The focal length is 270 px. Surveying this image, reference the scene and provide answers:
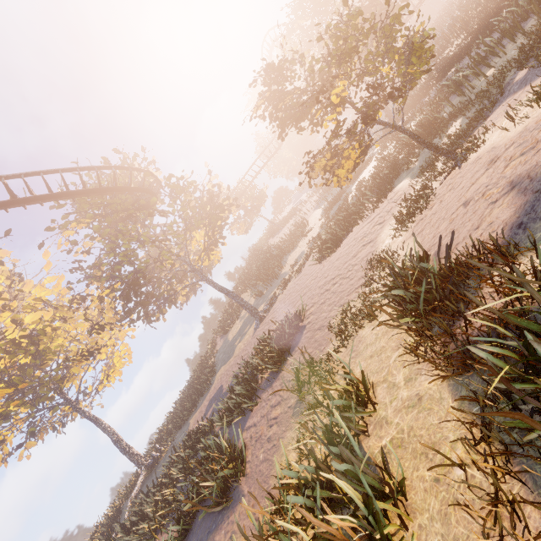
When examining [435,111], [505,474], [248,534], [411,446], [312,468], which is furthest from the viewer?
[435,111]

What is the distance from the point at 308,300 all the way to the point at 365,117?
863cm

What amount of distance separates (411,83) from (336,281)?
778 cm

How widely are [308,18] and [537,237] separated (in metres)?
30.6

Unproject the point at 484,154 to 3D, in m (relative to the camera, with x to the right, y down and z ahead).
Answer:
(6.32, -3.43, 7.97)

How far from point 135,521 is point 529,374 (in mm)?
20119

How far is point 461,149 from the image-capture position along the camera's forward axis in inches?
394

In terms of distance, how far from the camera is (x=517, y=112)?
7.58m

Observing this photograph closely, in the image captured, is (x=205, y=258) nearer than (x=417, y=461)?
No

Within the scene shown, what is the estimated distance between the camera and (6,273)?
76.0 feet

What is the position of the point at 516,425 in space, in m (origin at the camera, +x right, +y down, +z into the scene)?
(2.24, 1.41, 2.46)

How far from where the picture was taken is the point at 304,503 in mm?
4137

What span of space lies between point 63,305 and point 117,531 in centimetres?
1520

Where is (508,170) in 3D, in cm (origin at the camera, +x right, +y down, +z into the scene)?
(540, -227, 614)

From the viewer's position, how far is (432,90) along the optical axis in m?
21.4

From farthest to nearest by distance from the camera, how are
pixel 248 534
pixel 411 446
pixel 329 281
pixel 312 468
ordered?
1. pixel 329 281
2. pixel 248 534
3. pixel 312 468
4. pixel 411 446

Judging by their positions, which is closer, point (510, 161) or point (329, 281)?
point (510, 161)

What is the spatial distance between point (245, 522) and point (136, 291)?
1759 cm

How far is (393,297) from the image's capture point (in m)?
5.87

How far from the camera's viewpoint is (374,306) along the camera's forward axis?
5.29 m

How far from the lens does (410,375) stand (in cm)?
495

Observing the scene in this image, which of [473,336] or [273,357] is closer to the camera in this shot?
[473,336]

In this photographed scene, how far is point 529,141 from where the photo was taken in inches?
238
